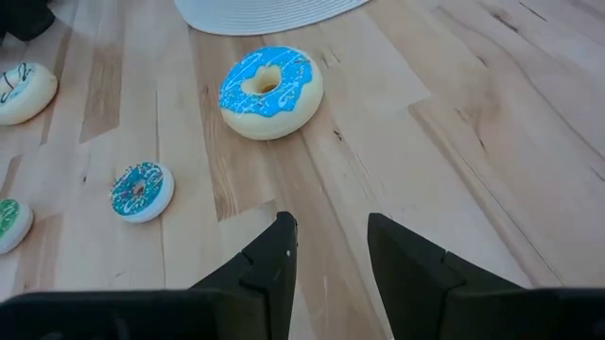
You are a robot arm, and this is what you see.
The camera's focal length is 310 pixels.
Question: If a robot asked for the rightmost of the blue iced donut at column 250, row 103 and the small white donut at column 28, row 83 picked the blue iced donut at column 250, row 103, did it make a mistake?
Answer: no

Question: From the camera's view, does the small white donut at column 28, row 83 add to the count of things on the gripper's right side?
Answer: no

